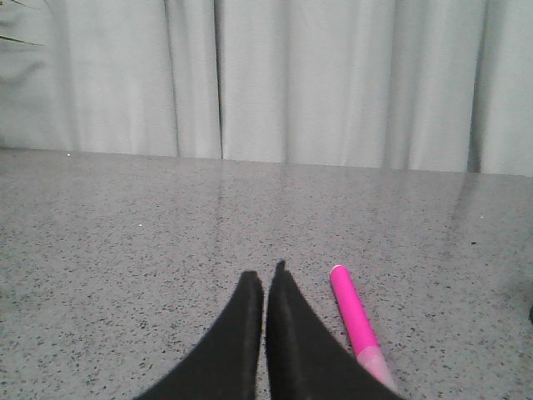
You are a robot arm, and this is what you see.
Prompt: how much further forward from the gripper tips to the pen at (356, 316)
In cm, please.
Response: roughly 12 cm

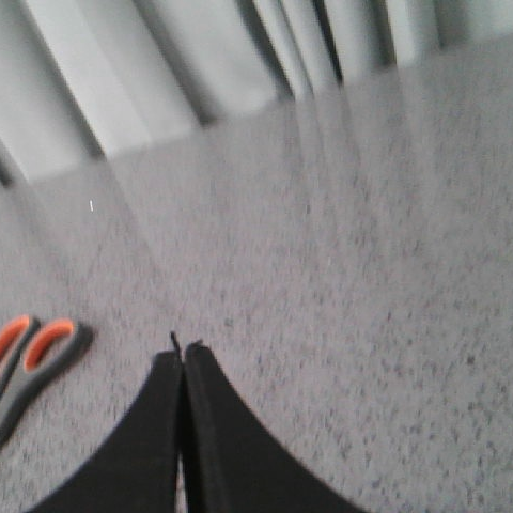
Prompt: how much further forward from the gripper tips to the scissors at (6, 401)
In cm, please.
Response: roughly 16 cm

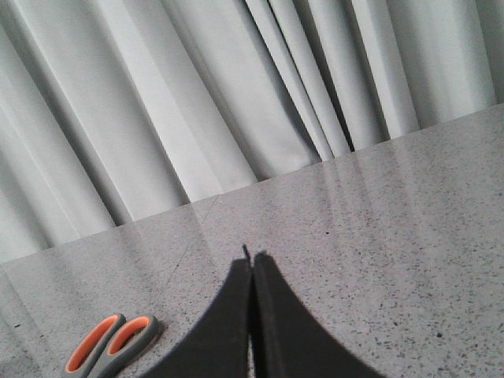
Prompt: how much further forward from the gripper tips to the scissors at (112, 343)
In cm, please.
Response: roughly 16 cm

